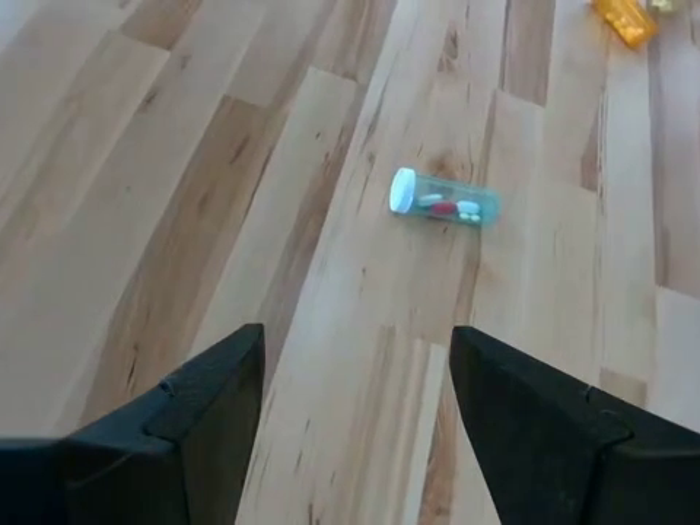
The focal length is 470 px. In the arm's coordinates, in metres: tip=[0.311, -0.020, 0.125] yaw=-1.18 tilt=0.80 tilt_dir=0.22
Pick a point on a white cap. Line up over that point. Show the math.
White cap: at (403, 181)
Where the gripper would land: (295, 423)
Error right in the image ≈ 0.059 m
Error up in the image ≈ 0.137 m
Image right, in the arm's axes = (cos(yaw), sin(yaw)) = (cos(-1.18), sin(-1.18)) = (0.381, -0.925)
Image up, in the arm's axes = (-sin(yaw), cos(yaw)) = (0.925, 0.381)
Move = error right * image right + error up * image up = 0.059 * (0.381, -0.925) + 0.137 * (0.925, 0.381) = (0.149, -0.002) m
Target = tip + move = (0.311, -0.020) + (0.149, -0.002) = (0.460, -0.022) m
Distance to move = sqrt(0.149^2 + (-0.002)^2) = 0.149 m
Lined up already (within 0.02 m)? 0.149 >= 0.02, so no
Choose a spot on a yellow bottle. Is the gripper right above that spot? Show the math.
Yellow bottle: at (620, 21)
Where the gripper would land: (295, 423)
Error right in the image ≈ 0.266 m
Error up in the image ≈ 0.332 m
Image right, in the arm's axes = (cos(yaw), sin(yaw)) = (cos(-1.18), sin(-1.18)) = (0.381, -0.925)
Image up, in the arm's axes = (-sin(yaw), cos(yaw)) = (0.925, 0.381)
Move = error right * image right + error up * image up = 0.266 * (0.381, -0.925) + 0.332 * (0.925, 0.381) = (0.408, -0.120) m
Target = tip + move = (0.311, -0.020) + (0.408, -0.120) = (0.719, -0.140) m
Distance to move = sqrt(0.408^2 + (-0.120)^2) = 0.425 m
Lined up (within 0.02 m)? 0.425 >= 0.02, so no
